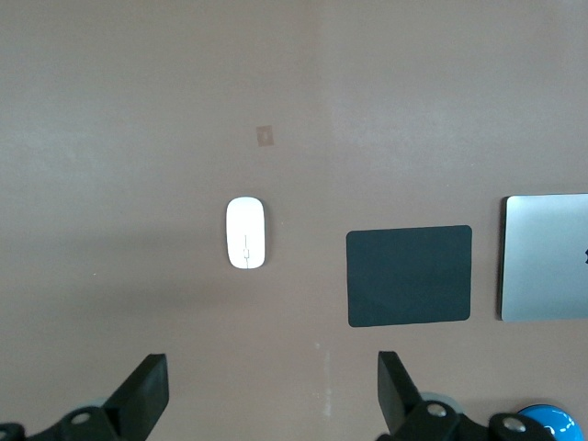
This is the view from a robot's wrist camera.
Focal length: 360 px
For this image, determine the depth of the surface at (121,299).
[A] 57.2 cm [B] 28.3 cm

A

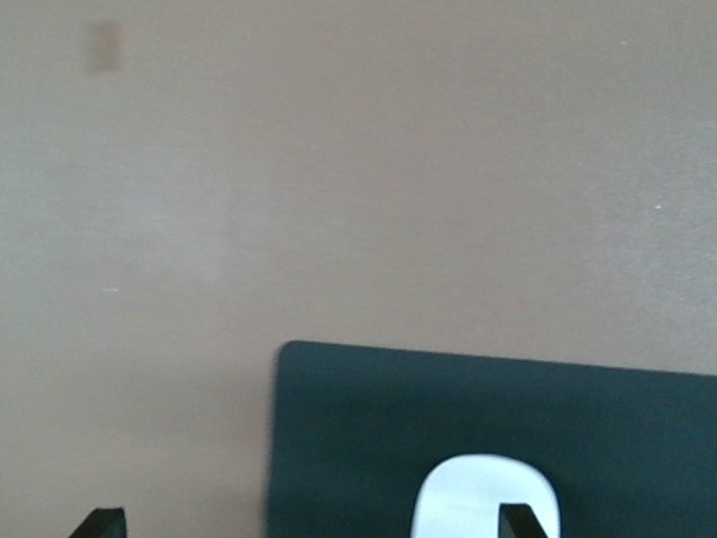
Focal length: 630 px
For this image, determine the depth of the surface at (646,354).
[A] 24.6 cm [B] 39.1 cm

A

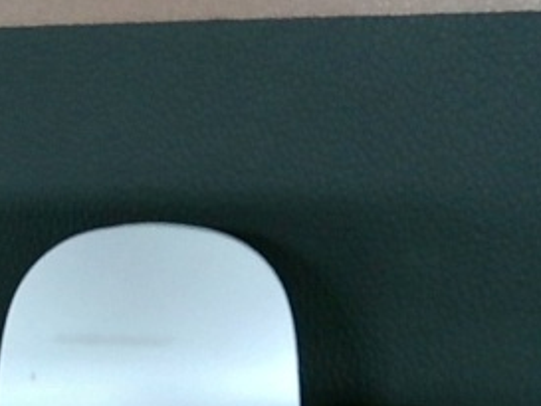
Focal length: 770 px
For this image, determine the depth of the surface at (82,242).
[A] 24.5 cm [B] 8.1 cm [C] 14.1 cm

C

